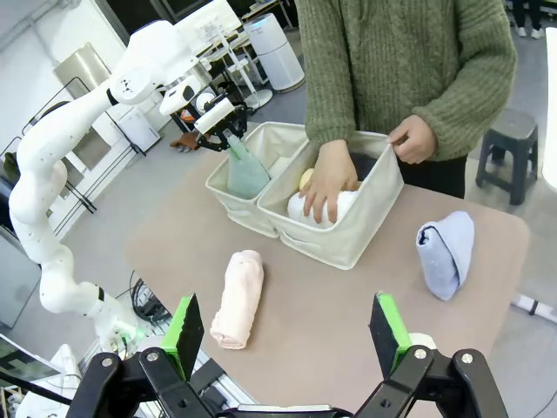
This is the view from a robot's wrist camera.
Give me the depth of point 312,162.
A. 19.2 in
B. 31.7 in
B.
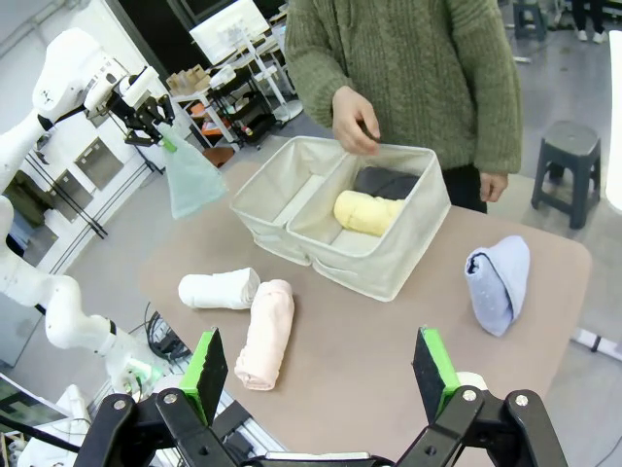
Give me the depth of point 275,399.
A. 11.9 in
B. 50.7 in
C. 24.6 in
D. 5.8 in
C.
